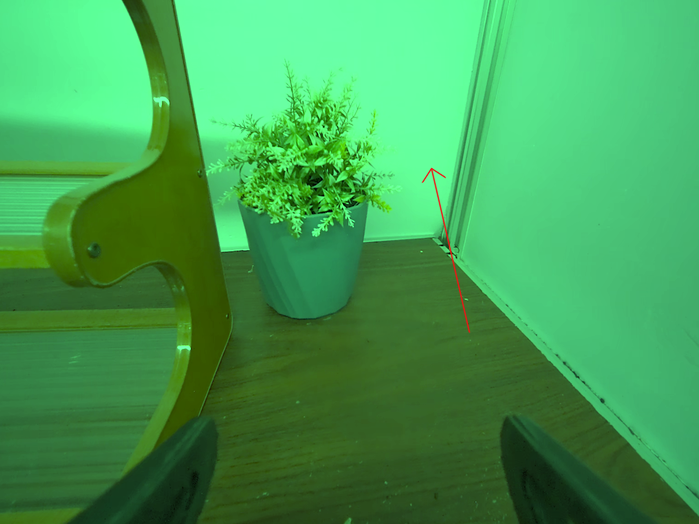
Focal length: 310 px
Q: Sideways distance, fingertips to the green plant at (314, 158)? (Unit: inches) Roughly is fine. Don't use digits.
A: one inch to the left
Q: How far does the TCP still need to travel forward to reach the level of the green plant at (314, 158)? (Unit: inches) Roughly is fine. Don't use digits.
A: eight inches
